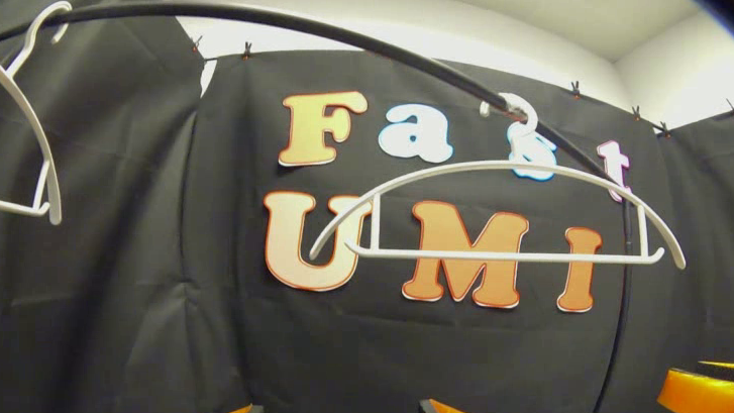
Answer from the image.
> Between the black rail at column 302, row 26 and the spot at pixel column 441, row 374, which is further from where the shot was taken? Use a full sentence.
Between the spot at pixel column 441, row 374 and the black rail at column 302, row 26, the one lying at greater depth is the spot at pixel column 441, row 374.
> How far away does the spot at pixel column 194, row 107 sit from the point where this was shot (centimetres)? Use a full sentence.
The depth of the spot at pixel column 194, row 107 is 107.9 centimetres.
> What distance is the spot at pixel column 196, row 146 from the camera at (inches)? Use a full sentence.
Seen from the camera, the spot at pixel column 196, row 146 lies at a depth of 40.6 inches.
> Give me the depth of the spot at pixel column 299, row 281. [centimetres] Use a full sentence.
Measured from the camera, the spot at pixel column 299, row 281 is 90.7 centimetres away.
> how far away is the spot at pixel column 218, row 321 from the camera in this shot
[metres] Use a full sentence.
The spot at pixel column 218, row 321 has a depth from the camera of 0.895 metres.
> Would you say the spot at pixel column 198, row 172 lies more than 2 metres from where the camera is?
No.
